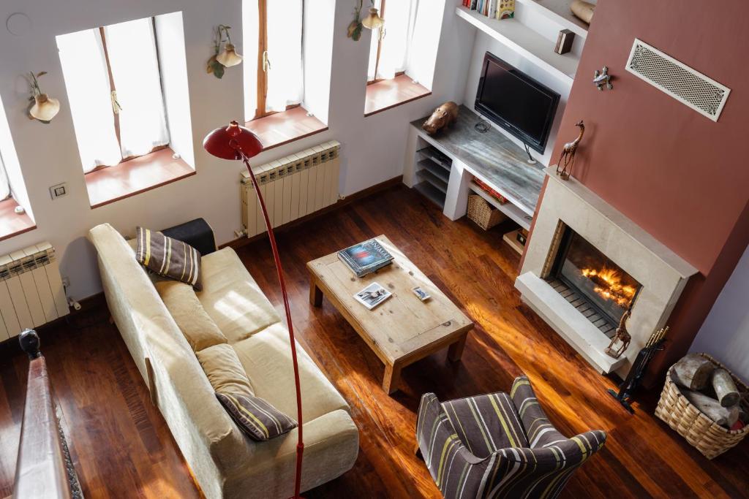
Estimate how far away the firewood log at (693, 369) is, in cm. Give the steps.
Opposite edges: (674, 364), (709, 381)
Physical size ~ 27.8 cm
Apparent size = sqrt((709 - 674)**2 + (381 - 364)**2) = 39 px
Focal length ~ 710 px
Distance = focal length * physical size / apparent size = 710 * 27.8 / 39 = 506.1 cm
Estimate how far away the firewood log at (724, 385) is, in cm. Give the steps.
Opposite edges: (716, 369), (733, 406)
Physical size ~ 28.1 cm
Apparent size = sqrt((733 - 716)**2 + (406 - 369)**2) = 41 px
Distance = focal length * physical size / apparent size = 710 * 28.1 / 41 = 486.6 cm
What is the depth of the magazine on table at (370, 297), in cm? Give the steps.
Opposite edges: (353, 297), (391, 293)
Physical size ~ 28.8 cm
Apparent size = sqrt((391 - 353)**2 + (297 - 293)**2) = 38 px
Distance = focal length * physical size / apparent size = 710 * 28.8 / 38 = 538.1 cm
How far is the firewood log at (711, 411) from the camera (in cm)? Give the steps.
Opposite edges: (681, 390), (740, 413)
Physical size ~ 44.0 cm
Apparent size = sqrt((740 - 681)**2 + (413 - 390)**2) = 63 px
Distance = focal length * physical size / apparent size = 710 * 44.0 / 63 = 495.9 cm
